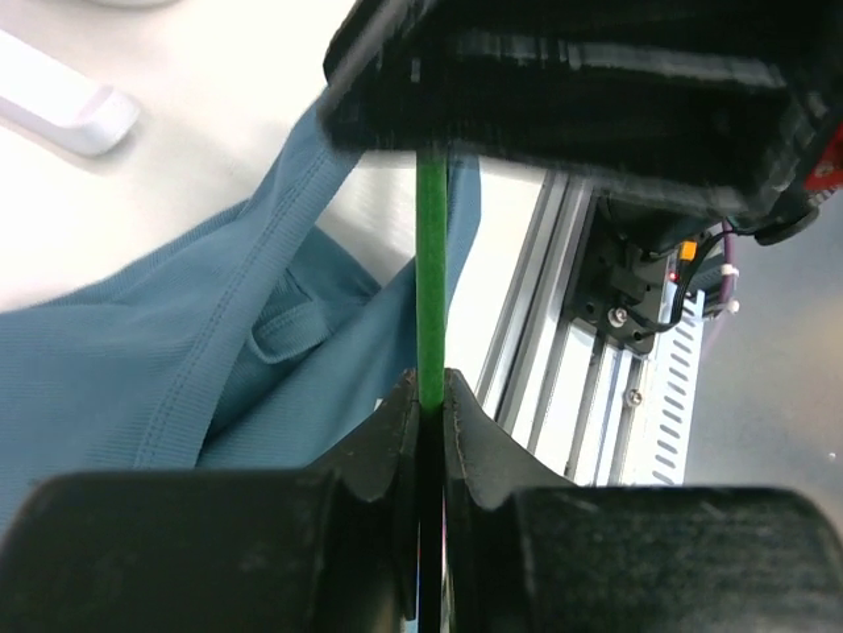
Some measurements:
[request] so is the cloth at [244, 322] left of the tool tip or what
Write 1 for yes and 0 for no.
[reply] 1
[request] distance gripper fingertips→the green bar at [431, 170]? (Unit: centimeters)
[reply] 6.6 cm.
[request] The cloth — how far ahead of the fingertips along the approach axis? (Unit: centimeters)
[reply] I'd say 4.4 cm.
